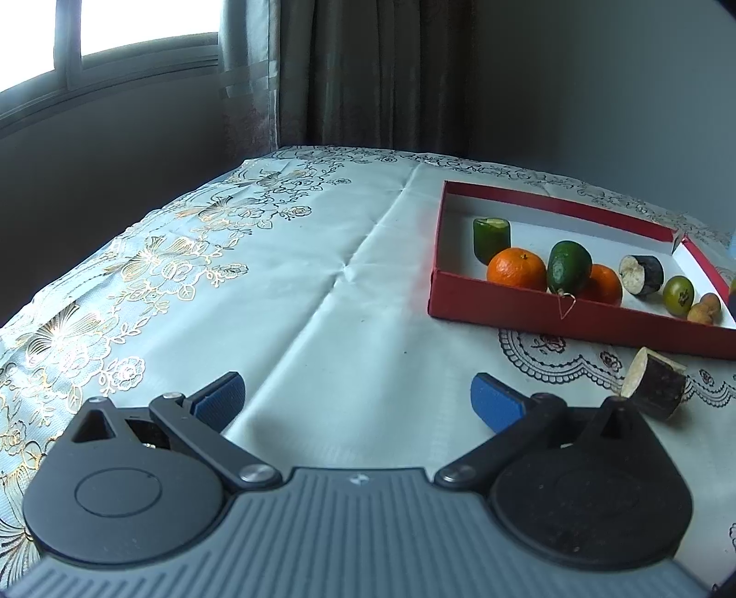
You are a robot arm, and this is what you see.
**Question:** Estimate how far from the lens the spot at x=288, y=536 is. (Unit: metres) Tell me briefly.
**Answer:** Looking through the camera, the spot at x=288, y=536 is about 0.043 m away.

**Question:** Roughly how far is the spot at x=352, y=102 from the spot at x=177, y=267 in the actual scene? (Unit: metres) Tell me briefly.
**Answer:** From the spot at x=352, y=102 to the spot at x=177, y=267 it is 0.643 m.

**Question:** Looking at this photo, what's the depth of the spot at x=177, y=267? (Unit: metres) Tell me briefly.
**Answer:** The distance between the lens and the spot at x=177, y=267 is 0.263 m.

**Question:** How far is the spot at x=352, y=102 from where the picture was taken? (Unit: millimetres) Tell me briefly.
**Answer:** Along the camera's viewing axis, the spot at x=352, y=102 is 723 mm out.

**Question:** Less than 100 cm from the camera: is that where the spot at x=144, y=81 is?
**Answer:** yes

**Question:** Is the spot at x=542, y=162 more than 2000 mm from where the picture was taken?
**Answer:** no

